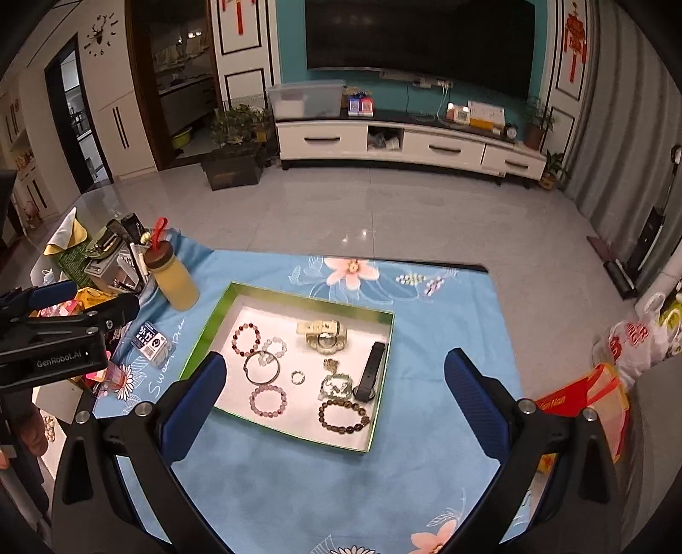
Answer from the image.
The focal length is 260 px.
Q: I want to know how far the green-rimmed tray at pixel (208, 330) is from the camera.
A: Around 366 millimeters.
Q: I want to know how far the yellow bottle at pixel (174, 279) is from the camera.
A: Around 418 millimeters.
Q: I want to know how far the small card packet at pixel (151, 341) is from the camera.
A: Around 380 millimeters.
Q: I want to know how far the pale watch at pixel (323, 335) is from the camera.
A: Around 375 millimeters.
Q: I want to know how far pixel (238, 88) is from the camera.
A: Around 1487 millimeters.
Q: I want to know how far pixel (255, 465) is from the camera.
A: Around 288 millimeters.
